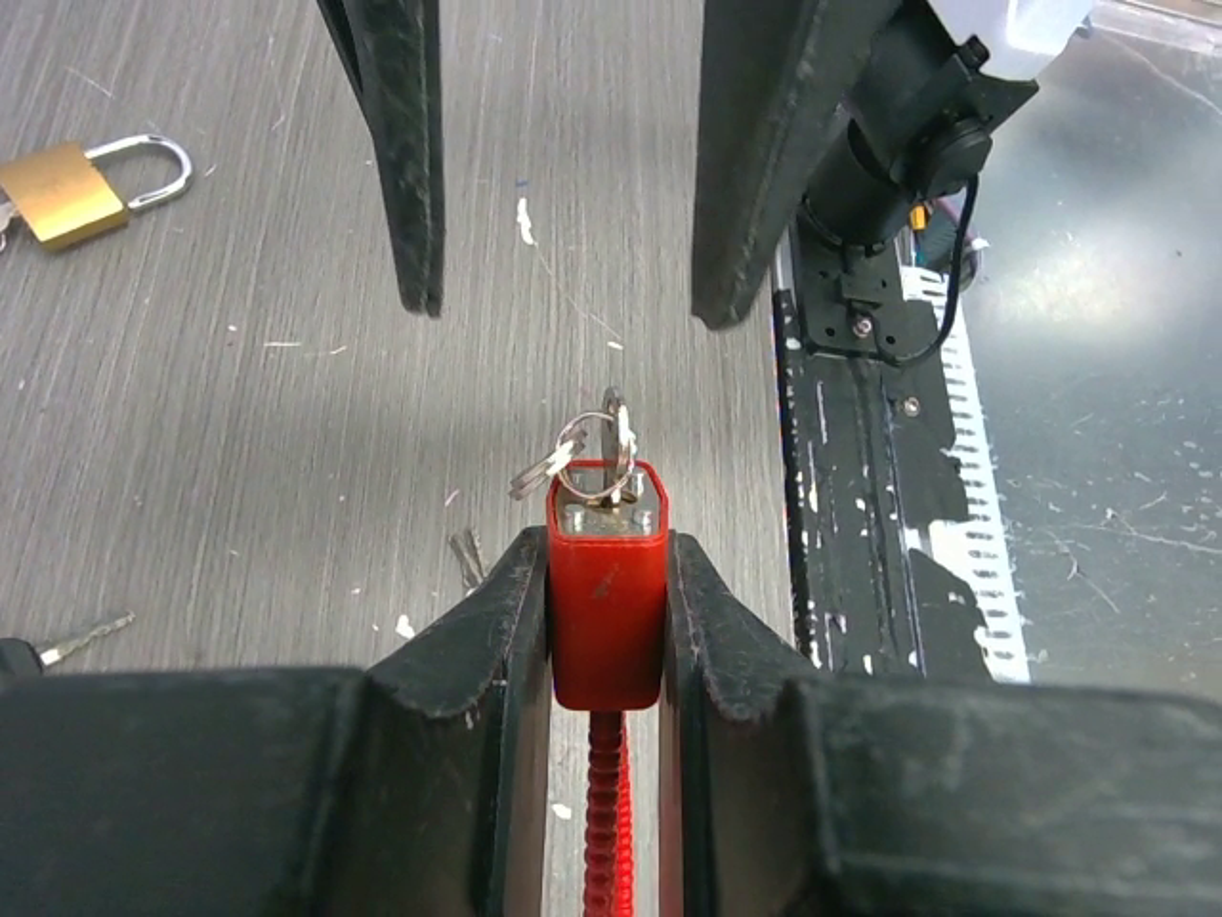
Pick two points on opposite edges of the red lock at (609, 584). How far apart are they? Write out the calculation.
Real span ~ 3.2 cm
Edge pixels: (609, 509), (609, 709)
Span in the image = 709 - 509 = 200 px
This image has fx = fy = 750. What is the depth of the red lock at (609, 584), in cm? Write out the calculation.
Distance from the camera = focal length * real span / span in the image = 750 * 3.2 / 200 = 12.0 cm
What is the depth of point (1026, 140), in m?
0.562
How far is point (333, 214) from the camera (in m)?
0.403
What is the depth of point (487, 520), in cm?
36.4
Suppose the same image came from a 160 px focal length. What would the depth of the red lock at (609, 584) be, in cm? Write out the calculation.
Distance from the camera = focal length * real span / span in the image = 160 * 3.2 / 200 = 2.6 cm
